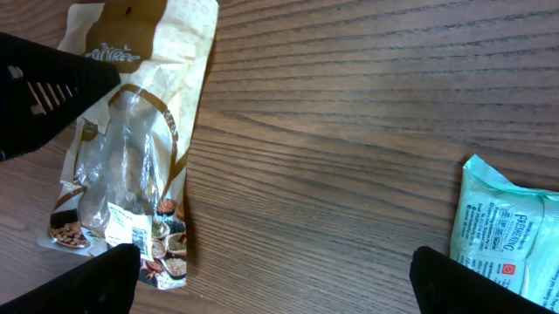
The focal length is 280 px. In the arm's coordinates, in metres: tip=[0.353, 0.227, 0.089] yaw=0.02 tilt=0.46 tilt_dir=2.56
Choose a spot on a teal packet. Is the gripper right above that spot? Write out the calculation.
Teal packet: pixel (505, 231)
Going straight down, the gripper lands at: (333, 185)
Offset right in the picture ≈ 0.085 m
Offset up in the picture ≈ -0.007 m
Picture right, in the arm's axes = (cos(yaw), sin(yaw)) = (cos(0.02), sin(0.02)) = (1.000, 0.020)
Picture up, in the arm's axes = (-sin(yaw), cos(yaw)) = (-0.020, 1.000)
Move = offset right · picture right + offset up · picture up = 0.085 · (1.000, 0.020) + (-0.007) · (-0.020, 1.000) = (0.085, -0.005) m
Target = tip + move = (0.353, 0.227) + (0.085, -0.005) = (0.438, 0.222) m
Length of the move = √(0.085² + (-0.005)²) = 0.085 m
Lined up (within 0.02 m)? 0.085 ≥ 0.02, so no
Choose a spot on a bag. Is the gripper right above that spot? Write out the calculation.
Bag: pixel (119, 206)
Going straight down, the gripper lands at: (333, 185)
Offset right in the picture ≈ -0.161 m
Offset up in the picture ≈ -0.028 m
Picture right, in the arm's axes = (cos(yaw), sin(yaw)) = (cos(0.02), sin(0.02)) = (1.000, 0.020)
Picture up, in the arm's axes = (-sin(yaw), cos(yaw)) = (-0.020, 1.000)
Move = offset right · picture right + offset up · picture up = -0.161 · (1.000, 0.020) + (-0.028) · (-0.020, 1.000) = (-0.160, -0.031) m
Target = tip + move = (0.353, 0.227) + (-0.160, -0.031) = (0.193, 0.196) m
Length of the move = √((-0.160)² + (-0.031)²) = 0.163 m
Lined up (within 0.02 m)? 0.163 ≥ 0.02, so no
